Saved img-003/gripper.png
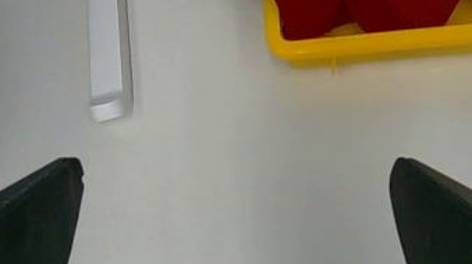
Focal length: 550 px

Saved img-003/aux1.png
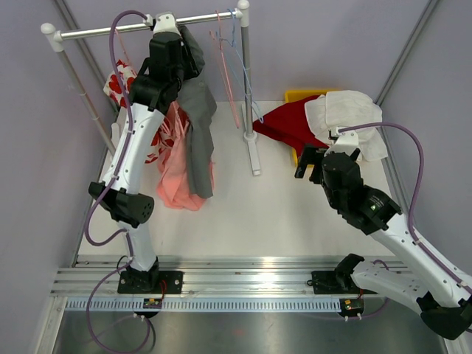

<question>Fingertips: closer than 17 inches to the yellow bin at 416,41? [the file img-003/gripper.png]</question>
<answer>yes</answer>
